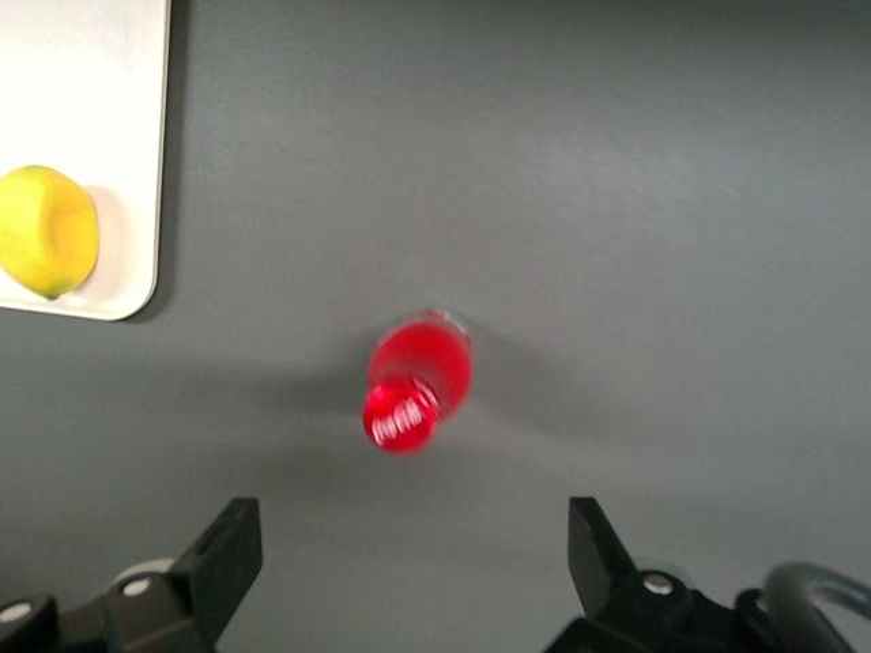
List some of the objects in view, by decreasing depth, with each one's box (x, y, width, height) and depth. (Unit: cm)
white tray: [0, 0, 170, 320]; 34.7 cm
yellow lemon: [0, 166, 98, 135]; 31.9 cm

